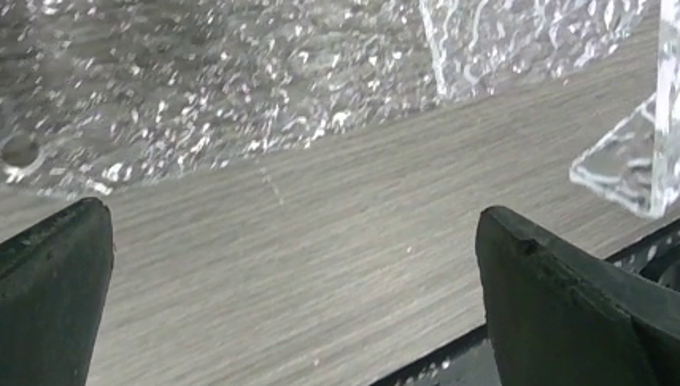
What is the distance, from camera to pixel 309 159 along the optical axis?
0.212 metres

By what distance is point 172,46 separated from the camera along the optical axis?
0.551 feet

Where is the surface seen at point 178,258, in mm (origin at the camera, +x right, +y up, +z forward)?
(-47, -19, 197)

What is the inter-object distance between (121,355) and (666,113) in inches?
6.21

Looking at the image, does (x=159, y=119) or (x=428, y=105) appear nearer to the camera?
(x=159, y=119)

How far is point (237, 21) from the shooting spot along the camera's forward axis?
6.92 inches

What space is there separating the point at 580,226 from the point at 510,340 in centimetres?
21.6

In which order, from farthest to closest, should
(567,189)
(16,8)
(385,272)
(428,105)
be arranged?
(567,189)
(385,272)
(428,105)
(16,8)

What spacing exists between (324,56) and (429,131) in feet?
0.191

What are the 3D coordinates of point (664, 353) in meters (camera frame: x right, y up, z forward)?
(0.035, -0.017, 0.077)

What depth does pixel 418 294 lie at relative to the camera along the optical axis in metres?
0.274

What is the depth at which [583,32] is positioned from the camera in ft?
0.870

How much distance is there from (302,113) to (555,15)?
11.1 centimetres

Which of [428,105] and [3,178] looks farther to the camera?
[428,105]

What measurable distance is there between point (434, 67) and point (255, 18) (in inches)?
2.79

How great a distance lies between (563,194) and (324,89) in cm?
15.2

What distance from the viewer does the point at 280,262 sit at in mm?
222

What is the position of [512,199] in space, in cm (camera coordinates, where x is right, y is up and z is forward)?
(7.0, -0.2, 28.7)

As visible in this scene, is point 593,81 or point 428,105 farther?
point 593,81

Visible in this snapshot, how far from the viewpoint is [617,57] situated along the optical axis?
11.47 inches

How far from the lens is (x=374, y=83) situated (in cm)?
21.3

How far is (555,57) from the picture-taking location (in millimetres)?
263

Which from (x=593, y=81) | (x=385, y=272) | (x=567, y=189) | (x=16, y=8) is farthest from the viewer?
(x=567, y=189)
